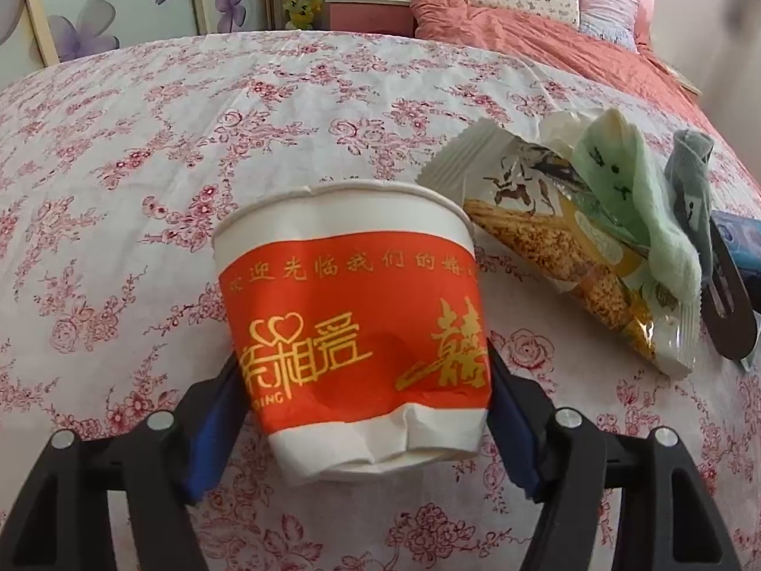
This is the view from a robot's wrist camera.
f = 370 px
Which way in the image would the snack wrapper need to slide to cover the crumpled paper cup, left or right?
left
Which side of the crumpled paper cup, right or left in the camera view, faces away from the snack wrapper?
left
